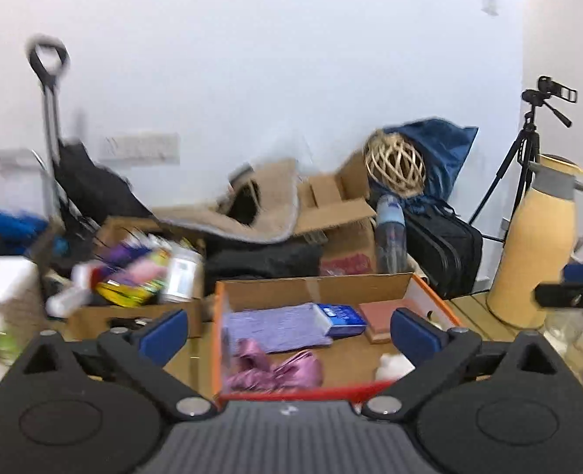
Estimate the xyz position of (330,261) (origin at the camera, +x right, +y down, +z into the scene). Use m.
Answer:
(0.082, 0.052, 0.687)

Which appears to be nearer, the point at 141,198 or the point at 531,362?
the point at 531,362

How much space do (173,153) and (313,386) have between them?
0.80 meters

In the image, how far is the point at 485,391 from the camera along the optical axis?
5.5 cm

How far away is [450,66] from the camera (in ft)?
3.19

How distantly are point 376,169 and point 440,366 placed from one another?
0.92 m

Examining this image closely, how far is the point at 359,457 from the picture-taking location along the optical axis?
44mm

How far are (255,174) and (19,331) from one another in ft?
2.03

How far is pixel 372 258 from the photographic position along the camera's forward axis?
69.6cm

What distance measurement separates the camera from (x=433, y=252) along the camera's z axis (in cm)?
60.9

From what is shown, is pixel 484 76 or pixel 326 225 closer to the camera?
pixel 326 225

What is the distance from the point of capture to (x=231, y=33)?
80.1cm

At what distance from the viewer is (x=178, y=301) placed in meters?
0.43

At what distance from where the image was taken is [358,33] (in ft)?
2.86

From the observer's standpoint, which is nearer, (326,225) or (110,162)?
(326,225)

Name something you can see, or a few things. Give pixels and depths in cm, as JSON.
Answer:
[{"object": "tripod", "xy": [522, 156], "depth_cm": 89.6}, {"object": "orange-rimmed cardboard box", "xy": [217, 332], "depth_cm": 37.3}, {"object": "pink crumpled cloth", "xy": [274, 369], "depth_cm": 37.0}, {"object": "yellow thermos jug", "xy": [541, 245], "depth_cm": 42.8}, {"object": "white-and-tan plush toy", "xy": [392, 366], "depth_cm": 35.8}, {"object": "lilac knitted cloth", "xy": [274, 325], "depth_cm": 44.8}]

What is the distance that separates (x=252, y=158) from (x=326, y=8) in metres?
0.53

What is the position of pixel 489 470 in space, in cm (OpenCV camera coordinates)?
(3.2, 3.8, 3.5)
